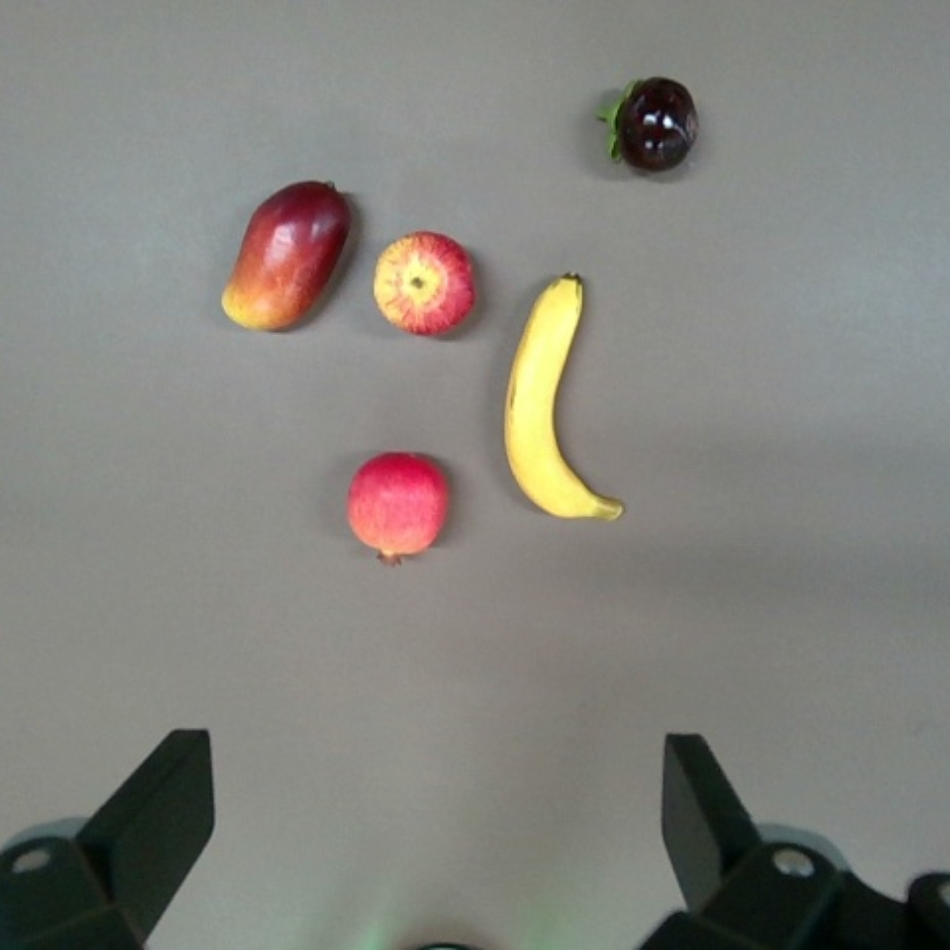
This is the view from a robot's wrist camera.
If I wanted my jaws lined up with the apple seen at <424, 276>, how far would I slide sideways? (in cm) left: 3.3 cm
How far to the left or right of where the gripper is pointing is the banana? (in cm) right: 5.7 cm
How far does the pinkish pomegranate seen at <396, 495> sit to either side of the jaws? (in cm) left: 5.5 cm
on the wrist cam picture how far up or down is the banana from where the fingers aim
(in cm) up: 2.8 cm
